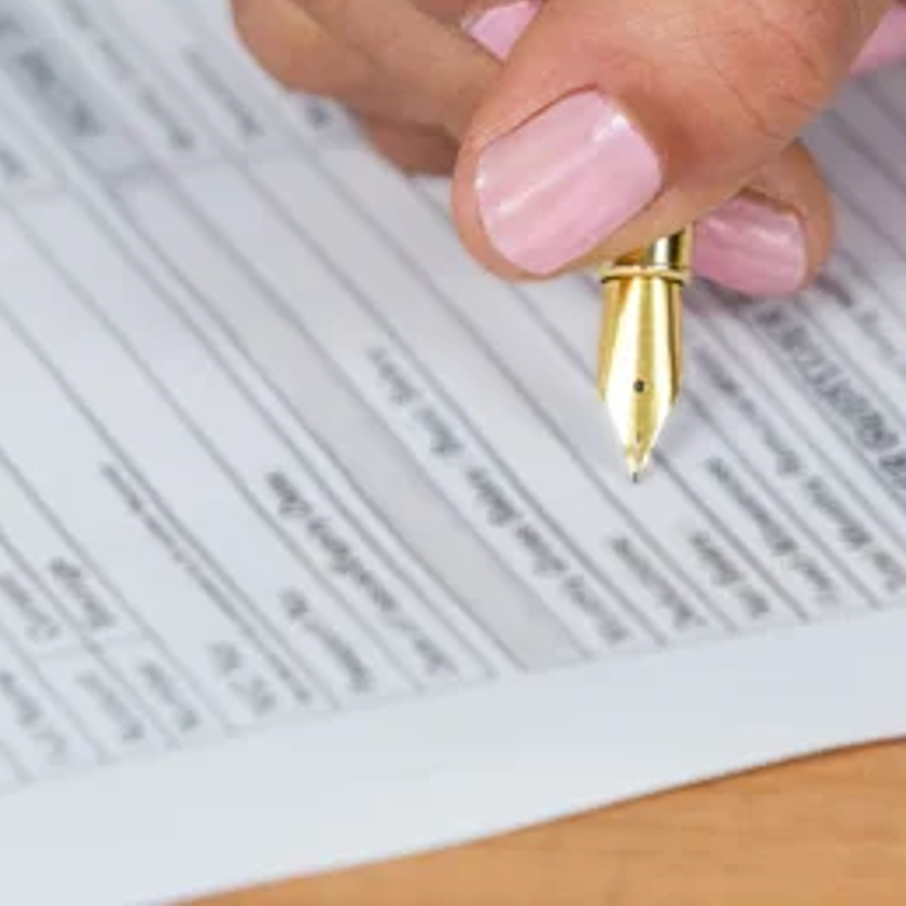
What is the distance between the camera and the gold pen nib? approx. 37 cm
